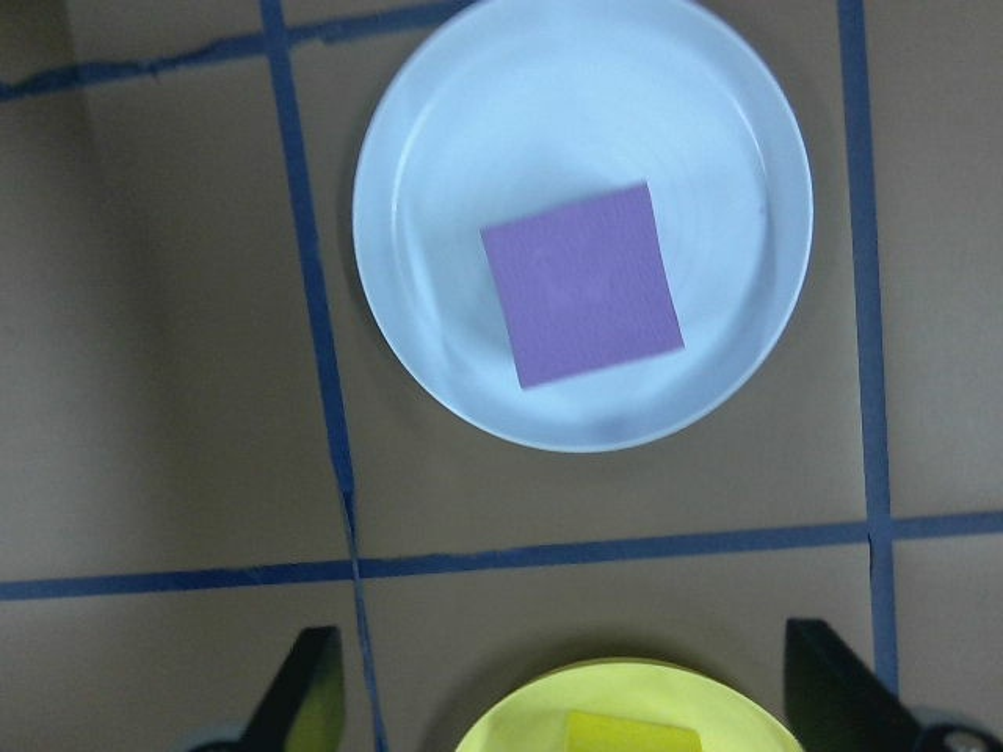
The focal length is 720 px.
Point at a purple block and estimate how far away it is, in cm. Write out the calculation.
Position in the image: (585, 284)
Edge pixels: (563, 204), (605, 368)
Size in the image = √((605 - 563)² + (368 - 204)²) = 169 px
Physical size ≈ 7.3 cm
Depth = focal length × physical size / size in the image = 720 × 7.3 / 169 = 31.1 cm
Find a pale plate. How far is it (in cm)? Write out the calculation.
Position in the image: (438, 141)
Edge pixels: (353, 226), (812, 226)
Size in the image = 812 - 353 = 459 px
Physical size ≈ 19.8 cm
Depth = focal length × physical size / size in the image = 720 × 19.8 / 459 = 31.1 cm
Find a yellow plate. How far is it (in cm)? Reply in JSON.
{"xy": [707, 710], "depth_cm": 34.1}
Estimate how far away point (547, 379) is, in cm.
32.3
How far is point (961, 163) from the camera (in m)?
0.30
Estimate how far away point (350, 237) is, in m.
0.33
